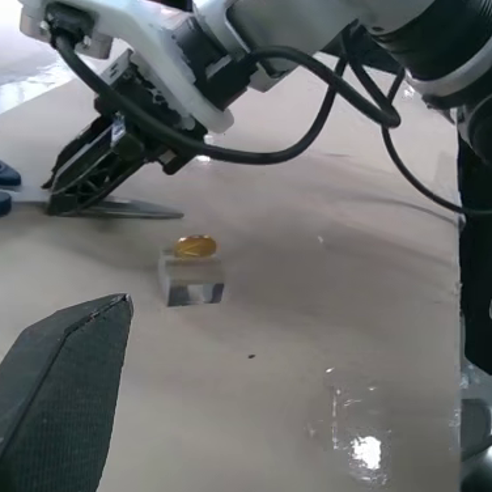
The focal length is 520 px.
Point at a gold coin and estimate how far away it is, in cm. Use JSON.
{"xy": [196, 246], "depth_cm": 25.1}
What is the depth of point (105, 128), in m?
0.274
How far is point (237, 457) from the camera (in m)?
0.183
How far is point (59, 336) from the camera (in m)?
0.073
